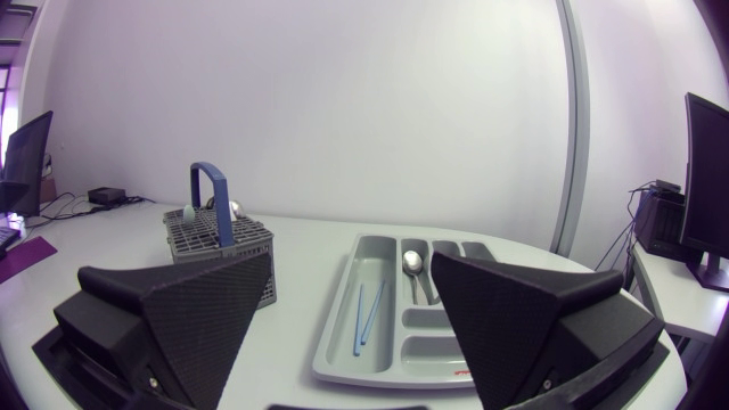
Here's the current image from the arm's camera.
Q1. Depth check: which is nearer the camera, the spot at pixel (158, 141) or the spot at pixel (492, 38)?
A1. spot at pixel (492, 38)

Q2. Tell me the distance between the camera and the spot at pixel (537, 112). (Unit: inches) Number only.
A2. 27.8

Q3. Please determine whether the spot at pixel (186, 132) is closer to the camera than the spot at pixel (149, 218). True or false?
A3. False

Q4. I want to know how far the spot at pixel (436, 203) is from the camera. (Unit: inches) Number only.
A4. 31.3

